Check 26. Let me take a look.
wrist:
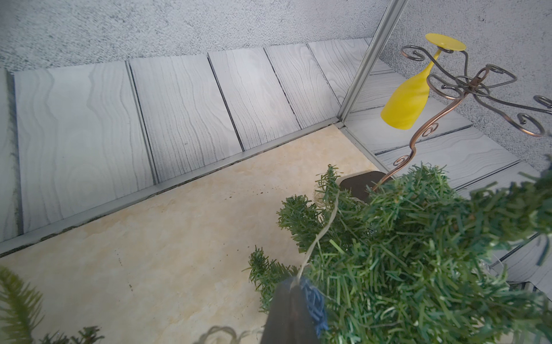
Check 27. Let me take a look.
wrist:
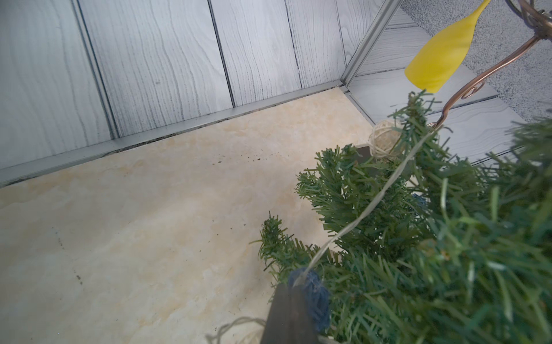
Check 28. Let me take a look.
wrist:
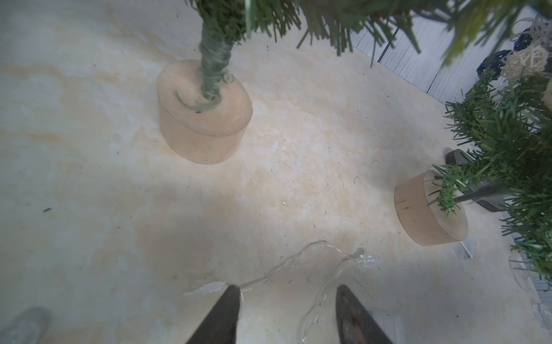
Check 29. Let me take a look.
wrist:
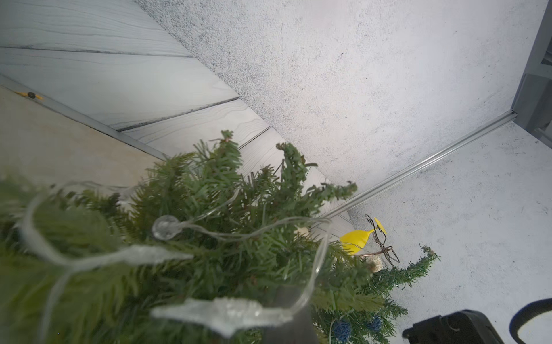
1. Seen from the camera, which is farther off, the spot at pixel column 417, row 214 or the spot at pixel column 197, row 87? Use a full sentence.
Between the spot at pixel column 417, row 214 and the spot at pixel column 197, row 87, the greater distance from the camera belongs to the spot at pixel column 417, row 214.
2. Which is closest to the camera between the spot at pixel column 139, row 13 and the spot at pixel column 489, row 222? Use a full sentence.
Of the spot at pixel column 139, row 13 and the spot at pixel column 489, row 222, the shallower in depth is the spot at pixel column 139, row 13.
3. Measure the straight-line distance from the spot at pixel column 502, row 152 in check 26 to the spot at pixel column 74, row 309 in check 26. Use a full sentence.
The distance separating the spot at pixel column 502, row 152 in check 26 and the spot at pixel column 74, row 309 in check 26 is roughly 36.8 inches.
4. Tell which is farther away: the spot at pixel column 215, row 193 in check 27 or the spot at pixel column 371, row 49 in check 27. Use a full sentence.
For the spot at pixel column 215, row 193 in check 27 versus the spot at pixel column 371, row 49 in check 27, the deeper object is the spot at pixel column 371, row 49 in check 27.
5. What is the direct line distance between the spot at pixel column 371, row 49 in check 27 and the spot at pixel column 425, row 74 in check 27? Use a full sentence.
The spot at pixel column 371, row 49 in check 27 and the spot at pixel column 425, row 74 in check 27 sit about 9.8 inches from each other.
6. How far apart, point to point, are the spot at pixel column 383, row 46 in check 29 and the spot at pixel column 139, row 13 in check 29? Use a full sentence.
From the spot at pixel column 383, row 46 in check 29 to the spot at pixel column 139, row 13 in check 29 it is 19.6 inches.
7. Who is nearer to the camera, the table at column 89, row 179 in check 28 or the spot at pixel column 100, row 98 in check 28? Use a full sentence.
The table at column 89, row 179 in check 28 and the spot at pixel column 100, row 98 in check 28 differ in depth, and the closer of them is the table at column 89, row 179 in check 28.
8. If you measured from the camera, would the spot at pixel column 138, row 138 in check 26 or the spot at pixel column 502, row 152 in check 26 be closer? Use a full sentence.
Out of the spot at pixel column 138, row 138 in check 26 and the spot at pixel column 502, row 152 in check 26, closest to the camera is the spot at pixel column 138, row 138 in check 26.
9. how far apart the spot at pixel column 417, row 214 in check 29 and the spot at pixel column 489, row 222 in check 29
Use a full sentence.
The 3D distance between the spot at pixel column 417, row 214 in check 29 and the spot at pixel column 489, row 222 in check 29 comes to 8.6 inches.
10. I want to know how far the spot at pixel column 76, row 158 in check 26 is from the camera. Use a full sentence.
The range from the camera to the spot at pixel column 76, row 158 in check 26 is 12.5 inches.
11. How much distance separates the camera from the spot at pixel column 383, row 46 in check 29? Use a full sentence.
Seen from the camera, the spot at pixel column 383, row 46 in check 29 lies at a depth of 18.0 inches.
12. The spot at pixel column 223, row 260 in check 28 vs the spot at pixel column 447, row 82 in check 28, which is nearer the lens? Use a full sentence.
Comparing the spot at pixel column 223, row 260 in check 28 with the spot at pixel column 447, row 82 in check 28, the nearer to the camera is the spot at pixel column 223, row 260 in check 28.
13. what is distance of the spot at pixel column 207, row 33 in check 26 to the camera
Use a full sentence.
Measured from the camera, the spot at pixel column 207, row 33 in check 26 is 13.0 inches away.
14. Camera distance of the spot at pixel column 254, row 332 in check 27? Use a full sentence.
The range from the camera to the spot at pixel column 254, row 332 in check 27 is 10.6 inches.
